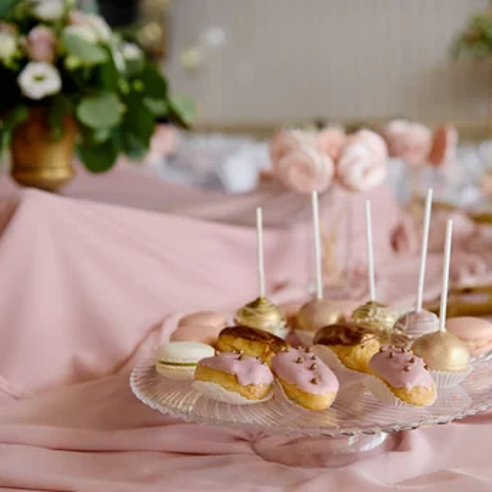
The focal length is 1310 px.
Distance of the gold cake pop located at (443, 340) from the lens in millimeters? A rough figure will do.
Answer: 989 millimetres
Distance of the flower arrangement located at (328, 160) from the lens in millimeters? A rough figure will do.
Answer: 1341 millimetres
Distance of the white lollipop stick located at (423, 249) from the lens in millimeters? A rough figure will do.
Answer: 1028 millimetres
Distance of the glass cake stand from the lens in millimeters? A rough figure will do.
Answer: 926 millimetres
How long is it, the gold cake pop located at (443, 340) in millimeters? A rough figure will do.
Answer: 113 millimetres
